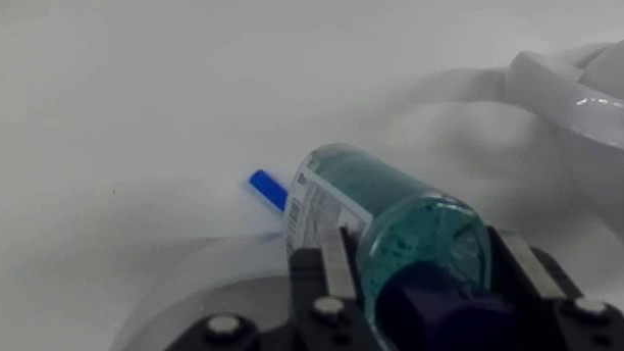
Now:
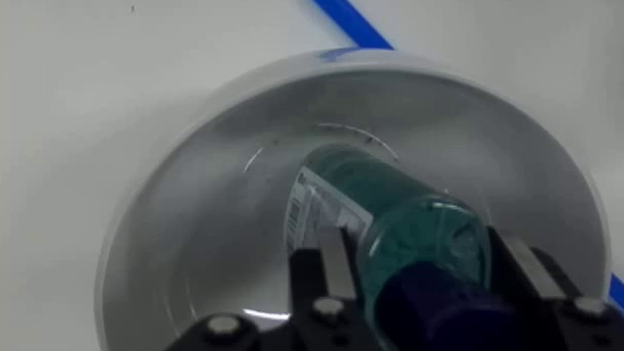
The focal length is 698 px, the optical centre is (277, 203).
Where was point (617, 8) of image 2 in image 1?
[493, 187]
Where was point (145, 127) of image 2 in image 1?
[122, 275]
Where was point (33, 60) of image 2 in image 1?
[33, 229]
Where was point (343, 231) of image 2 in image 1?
on the gripper
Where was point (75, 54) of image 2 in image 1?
[67, 224]
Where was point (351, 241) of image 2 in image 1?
on the gripper
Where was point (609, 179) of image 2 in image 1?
hidden
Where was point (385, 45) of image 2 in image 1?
hidden
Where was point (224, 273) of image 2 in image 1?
out of view
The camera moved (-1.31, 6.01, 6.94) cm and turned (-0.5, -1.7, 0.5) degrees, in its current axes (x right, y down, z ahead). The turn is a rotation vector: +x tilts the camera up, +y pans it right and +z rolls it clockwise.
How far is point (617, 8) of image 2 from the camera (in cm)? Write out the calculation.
In image 1: (493, 187)
Lens distortion: small
With the camera's turn undone = (493, 187) rotated by (0.5, 1.7, -0.5) degrees = (516, 179)
Parallax in y = 179 - 8 = 171 px
Pixels from centre = 179 - 203 = -24 px
Depth = (focal length · move down - pixels from centre · move ahead) / parallax = (698 · 6.01 - (-24) · 6.94) / 171 = (4194.98 - (-166.56)) / 171 = 4361.54 / 171 = 25.5 cm
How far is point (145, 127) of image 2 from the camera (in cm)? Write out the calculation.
In image 1: (122, 275)
Lens distortion: small
With the camera's turn undone = (122, 275) rotated by (0.5, 1.7, -0.5) degrees = (144, 270)
Parallax in y = 270 - 127 = 143 px
Pixels from centre = 270 - 203 = 67 px
Depth = (focal length · move down - pixels from centre · move ahead) / parallax = (698 · 6.01 - 67 · 6.94) / 143 = (4194.98 - 464.98) / 143 = 3730 / 143 = 26.1 cm
